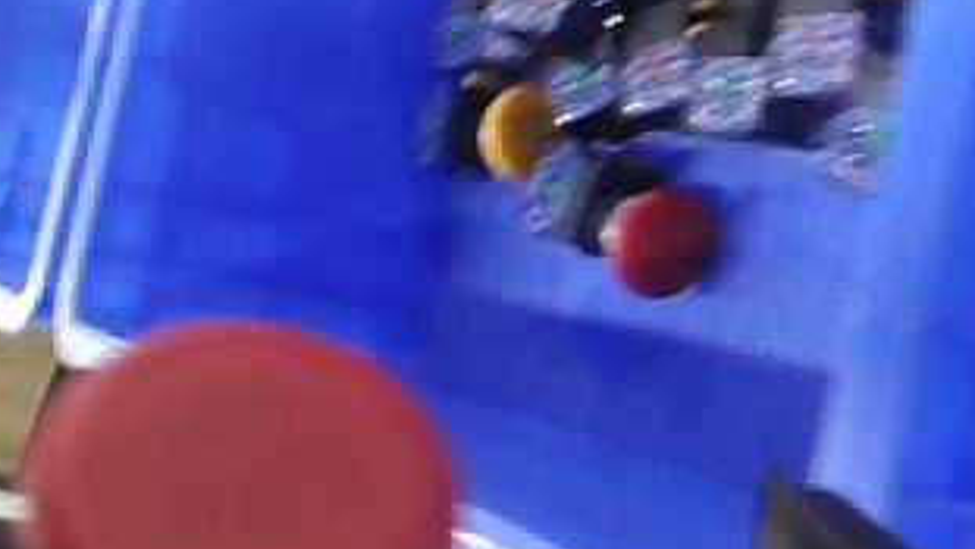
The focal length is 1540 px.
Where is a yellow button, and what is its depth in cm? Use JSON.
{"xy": [515, 130], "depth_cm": 58.9}
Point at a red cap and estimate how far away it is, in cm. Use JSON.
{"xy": [242, 484], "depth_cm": 13.1}
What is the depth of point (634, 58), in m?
0.537
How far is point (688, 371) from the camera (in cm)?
51.6
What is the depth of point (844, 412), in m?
0.239
